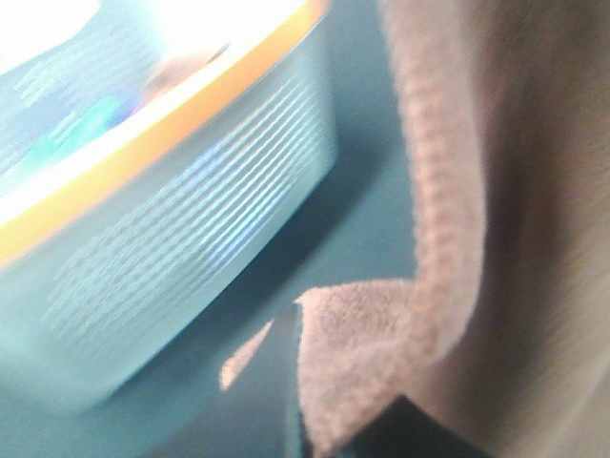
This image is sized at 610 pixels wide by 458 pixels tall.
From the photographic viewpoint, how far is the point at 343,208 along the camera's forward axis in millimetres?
460

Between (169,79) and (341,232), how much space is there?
0.830 ft

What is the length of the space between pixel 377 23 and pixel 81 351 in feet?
1.860

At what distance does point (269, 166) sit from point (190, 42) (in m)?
0.260

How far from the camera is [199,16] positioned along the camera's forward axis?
1.731 feet

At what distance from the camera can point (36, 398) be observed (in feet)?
1.287

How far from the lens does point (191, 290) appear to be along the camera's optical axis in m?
0.353

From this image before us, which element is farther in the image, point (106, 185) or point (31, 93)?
point (31, 93)

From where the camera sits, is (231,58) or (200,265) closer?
(231,58)

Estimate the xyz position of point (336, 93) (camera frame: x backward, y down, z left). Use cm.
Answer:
(-58.7, -14.7, -3.9)

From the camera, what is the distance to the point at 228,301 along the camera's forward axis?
416 mm

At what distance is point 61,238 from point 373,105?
395 millimetres

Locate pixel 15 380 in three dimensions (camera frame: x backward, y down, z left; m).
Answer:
(-0.408, 0.142, 0.245)

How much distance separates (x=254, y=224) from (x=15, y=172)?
0.245m

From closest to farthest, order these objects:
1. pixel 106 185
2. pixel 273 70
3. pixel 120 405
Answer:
pixel 106 185
pixel 273 70
pixel 120 405

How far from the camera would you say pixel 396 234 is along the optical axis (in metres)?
0.428

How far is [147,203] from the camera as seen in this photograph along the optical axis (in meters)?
0.282

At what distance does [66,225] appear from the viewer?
25.0 centimetres

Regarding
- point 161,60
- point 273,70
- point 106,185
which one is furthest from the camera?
point 161,60

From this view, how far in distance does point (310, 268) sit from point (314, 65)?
0.174m

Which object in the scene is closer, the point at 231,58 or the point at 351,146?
the point at 231,58

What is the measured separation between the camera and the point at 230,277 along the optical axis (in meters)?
0.380

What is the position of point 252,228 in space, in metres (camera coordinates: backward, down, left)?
(-0.369, 0.012, 0.041)
